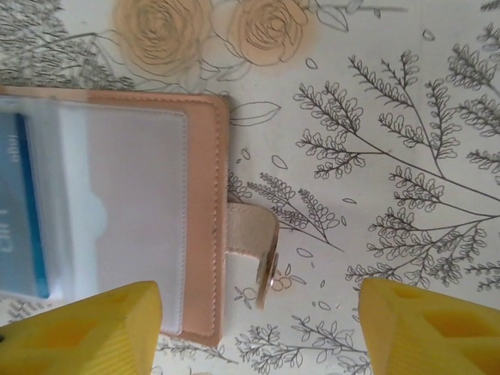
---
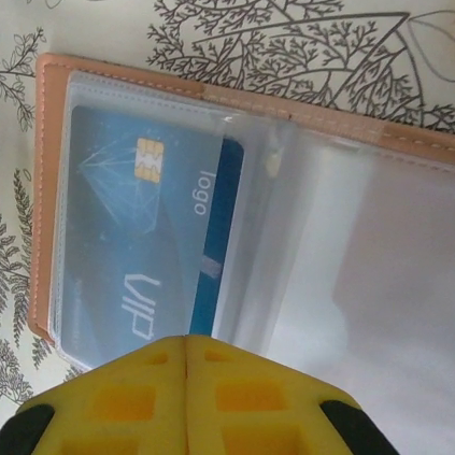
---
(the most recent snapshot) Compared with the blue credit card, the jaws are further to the right in the image.
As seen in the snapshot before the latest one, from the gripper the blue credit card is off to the left.
